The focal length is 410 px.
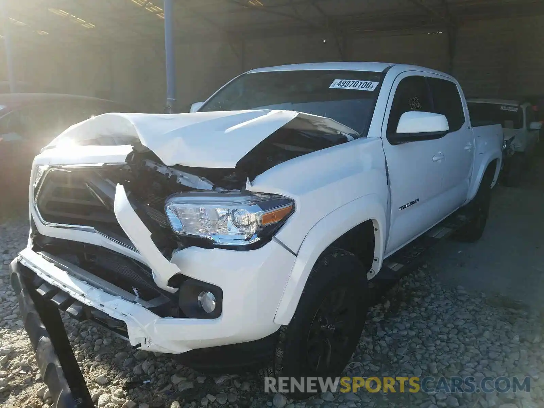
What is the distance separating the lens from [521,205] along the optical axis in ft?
21.8

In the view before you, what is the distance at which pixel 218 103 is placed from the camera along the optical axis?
349cm

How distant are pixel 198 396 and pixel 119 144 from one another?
1.45m

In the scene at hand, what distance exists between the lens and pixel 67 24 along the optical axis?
18.4 m

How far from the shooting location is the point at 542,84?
1233cm

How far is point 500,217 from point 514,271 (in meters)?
2.10

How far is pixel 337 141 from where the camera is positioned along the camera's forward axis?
93.3 inches

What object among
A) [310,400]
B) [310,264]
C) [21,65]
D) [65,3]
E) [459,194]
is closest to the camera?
[310,264]

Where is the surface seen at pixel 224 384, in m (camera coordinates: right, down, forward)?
(-0.27, 1.01, 2.31)

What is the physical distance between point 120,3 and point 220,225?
14.9 meters

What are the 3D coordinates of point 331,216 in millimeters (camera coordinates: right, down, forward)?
(283, 58, 1963)

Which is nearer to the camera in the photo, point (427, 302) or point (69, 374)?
point (69, 374)

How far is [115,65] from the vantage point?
22125 millimetres

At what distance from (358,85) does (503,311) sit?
2.11 meters

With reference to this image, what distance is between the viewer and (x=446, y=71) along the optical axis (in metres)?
13.5

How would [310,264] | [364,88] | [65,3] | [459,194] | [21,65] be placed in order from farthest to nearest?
[21,65], [65,3], [459,194], [364,88], [310,264]

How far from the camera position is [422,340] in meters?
2.84

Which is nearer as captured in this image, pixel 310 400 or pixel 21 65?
pixel 310 400

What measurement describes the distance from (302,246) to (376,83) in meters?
1.62

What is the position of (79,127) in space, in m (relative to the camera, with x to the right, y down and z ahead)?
(-1.10, -0.44, 2.36)

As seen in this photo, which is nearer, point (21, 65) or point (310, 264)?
point (310, 264)

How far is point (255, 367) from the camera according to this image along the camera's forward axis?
182 cm

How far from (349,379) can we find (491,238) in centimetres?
343
